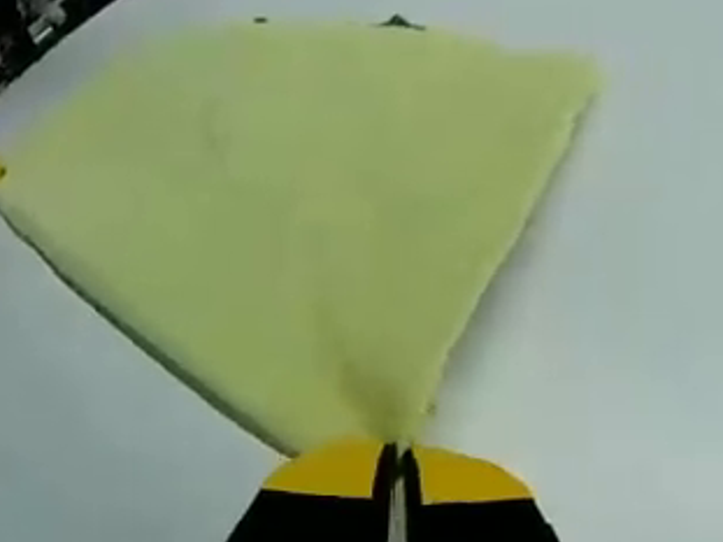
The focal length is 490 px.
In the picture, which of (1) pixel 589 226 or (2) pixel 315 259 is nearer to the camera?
(1) pixel 589 226

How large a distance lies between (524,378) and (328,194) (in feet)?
0.36

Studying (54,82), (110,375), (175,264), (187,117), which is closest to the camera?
(110,375)

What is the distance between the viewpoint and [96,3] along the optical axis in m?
2.00

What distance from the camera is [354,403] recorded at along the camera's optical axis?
14.5cm

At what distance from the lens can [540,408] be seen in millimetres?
130

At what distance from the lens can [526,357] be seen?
0.14 metres

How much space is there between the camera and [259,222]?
0.20 m

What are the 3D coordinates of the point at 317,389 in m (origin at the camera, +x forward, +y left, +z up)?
(0.151, 0.014, -0.037)

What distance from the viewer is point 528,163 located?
18.5 centimetres

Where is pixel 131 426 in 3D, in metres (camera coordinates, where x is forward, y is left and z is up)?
(0.159, 0.083, -0.058)

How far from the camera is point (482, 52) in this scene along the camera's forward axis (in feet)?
0.79

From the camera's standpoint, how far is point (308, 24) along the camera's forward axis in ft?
1.03

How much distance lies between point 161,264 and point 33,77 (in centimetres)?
48.6

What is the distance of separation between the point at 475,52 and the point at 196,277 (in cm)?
18.3

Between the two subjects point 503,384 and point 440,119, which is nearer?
point 503,384

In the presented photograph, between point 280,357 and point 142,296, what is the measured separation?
0.251 ft

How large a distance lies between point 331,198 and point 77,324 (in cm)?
13.0

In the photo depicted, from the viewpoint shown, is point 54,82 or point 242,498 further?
point 54,82

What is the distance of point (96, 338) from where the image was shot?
0.19 m

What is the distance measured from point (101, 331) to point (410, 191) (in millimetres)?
144

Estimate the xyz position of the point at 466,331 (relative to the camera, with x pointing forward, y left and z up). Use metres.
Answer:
(0.151, -0.032, -0.019)

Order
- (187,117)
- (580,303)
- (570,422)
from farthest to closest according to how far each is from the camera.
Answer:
(187,117), (580,303), (570,422)
